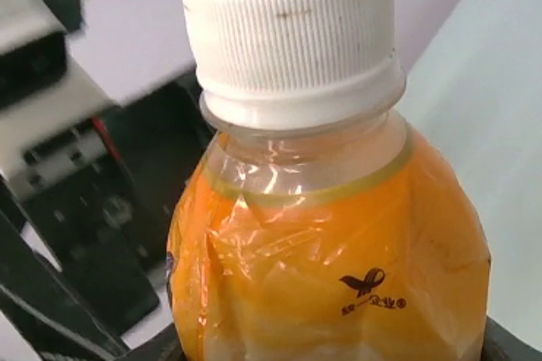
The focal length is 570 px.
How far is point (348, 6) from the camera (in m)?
0.076
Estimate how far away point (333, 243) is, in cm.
8.5
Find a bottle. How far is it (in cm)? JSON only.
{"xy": [330, 262], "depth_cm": 8.5}
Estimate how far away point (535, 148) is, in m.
0.558
